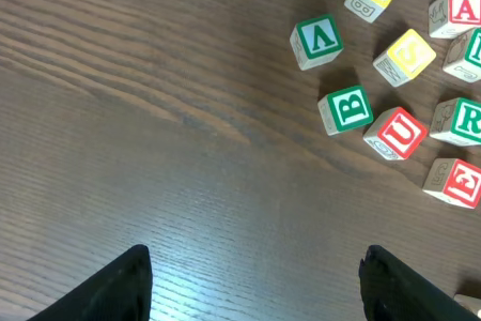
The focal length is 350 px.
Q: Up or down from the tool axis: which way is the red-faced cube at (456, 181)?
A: It's down.
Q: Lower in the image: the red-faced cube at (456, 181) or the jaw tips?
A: The jaw tips are lower in the image.
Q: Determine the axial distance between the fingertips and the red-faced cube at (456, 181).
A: Still 0.154 m.
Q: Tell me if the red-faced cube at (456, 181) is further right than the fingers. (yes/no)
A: yes
